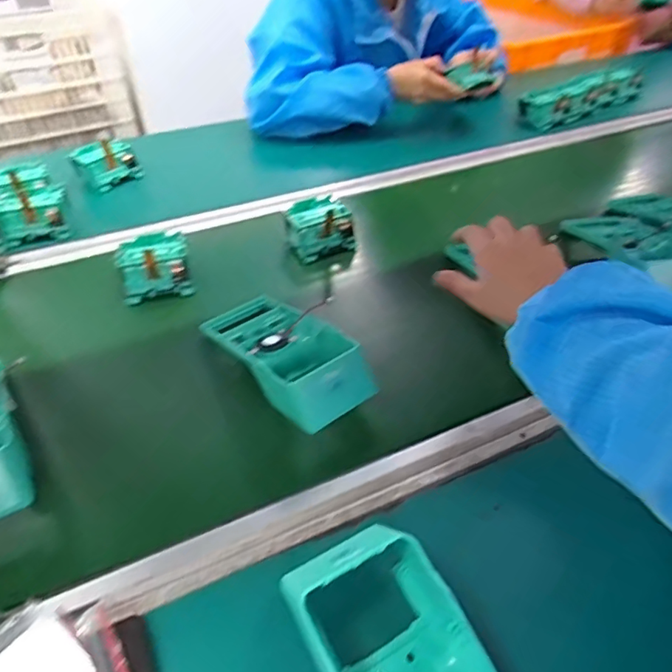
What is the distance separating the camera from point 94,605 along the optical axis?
1.153 ft

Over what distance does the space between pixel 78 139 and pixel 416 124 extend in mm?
1001

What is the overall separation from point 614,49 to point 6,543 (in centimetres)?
154.2

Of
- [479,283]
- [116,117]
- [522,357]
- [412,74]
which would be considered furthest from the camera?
[116,117]

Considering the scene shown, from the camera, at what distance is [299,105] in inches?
34.37

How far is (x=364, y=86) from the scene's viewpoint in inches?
33.71

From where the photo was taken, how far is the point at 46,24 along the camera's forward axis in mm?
1396

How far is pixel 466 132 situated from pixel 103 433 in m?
0.790

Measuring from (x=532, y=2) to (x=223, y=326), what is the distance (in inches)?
58.62

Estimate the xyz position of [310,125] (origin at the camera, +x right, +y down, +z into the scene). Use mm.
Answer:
(-42, -347, 896)

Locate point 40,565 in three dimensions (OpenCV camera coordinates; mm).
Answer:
(-213, 165, 392)

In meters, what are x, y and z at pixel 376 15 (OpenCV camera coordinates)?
(0.073, -0.569, 0.966)

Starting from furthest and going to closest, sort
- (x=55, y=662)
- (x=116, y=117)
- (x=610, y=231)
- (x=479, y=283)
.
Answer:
(x=116, y=117), (x=610, y=231), (x=479, y=283), (x=55, y=662)

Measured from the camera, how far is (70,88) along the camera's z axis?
4.487ft

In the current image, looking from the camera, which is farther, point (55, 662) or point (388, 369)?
point (388, 369)

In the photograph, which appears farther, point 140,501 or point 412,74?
point 412,74

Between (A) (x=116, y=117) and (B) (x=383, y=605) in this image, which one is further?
(A) (x=116, y=117)

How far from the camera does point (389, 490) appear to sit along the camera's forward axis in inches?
16.62

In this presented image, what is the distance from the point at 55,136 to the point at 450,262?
1.235 metres

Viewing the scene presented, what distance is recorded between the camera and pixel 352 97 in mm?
867

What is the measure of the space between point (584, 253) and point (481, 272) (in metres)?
0.289

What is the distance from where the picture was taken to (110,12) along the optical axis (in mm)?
1422

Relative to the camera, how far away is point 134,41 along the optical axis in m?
1.318
